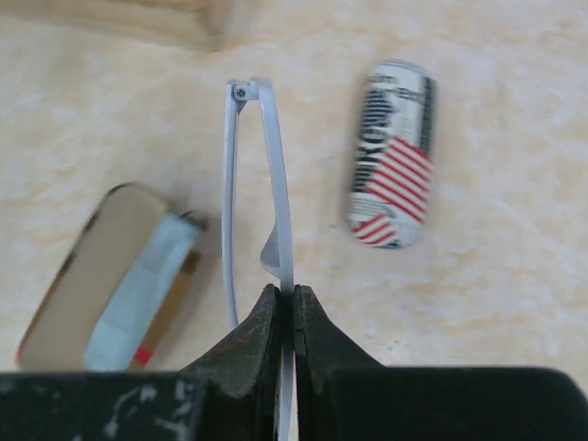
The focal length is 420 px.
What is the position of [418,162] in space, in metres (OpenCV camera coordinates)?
(0.098, -0.046, 0.329)

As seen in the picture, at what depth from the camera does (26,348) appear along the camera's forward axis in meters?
0.281

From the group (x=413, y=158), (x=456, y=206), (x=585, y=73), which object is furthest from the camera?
(x=585, y=73)

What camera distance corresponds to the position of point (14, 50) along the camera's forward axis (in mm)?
391

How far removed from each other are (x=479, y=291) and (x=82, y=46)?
0.415 metres

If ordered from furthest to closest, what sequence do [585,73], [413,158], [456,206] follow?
[585,73], [456,206], [413,158]

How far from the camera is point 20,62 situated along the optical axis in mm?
388

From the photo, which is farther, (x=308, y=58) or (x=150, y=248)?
(x=308, y=58)

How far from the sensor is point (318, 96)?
378 mm

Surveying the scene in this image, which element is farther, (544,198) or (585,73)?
(585,73)

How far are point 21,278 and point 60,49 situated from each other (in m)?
0.211

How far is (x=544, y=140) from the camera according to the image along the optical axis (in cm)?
36.7

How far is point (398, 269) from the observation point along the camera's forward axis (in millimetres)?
343

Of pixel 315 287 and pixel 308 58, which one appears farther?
pixel 308 58

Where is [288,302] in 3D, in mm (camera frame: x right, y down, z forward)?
(-2, 25, 127)

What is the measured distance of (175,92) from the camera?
38.0cm

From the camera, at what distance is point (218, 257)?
34.7 cm

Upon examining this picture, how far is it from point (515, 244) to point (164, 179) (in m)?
0.304

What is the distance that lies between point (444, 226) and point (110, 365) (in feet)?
0.949

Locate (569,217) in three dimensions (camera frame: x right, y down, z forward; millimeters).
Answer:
(238, -3, 351)

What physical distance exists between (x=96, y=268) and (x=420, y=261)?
0.255 m

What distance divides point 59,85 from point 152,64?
8.6 cm

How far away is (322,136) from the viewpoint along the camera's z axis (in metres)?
0.369
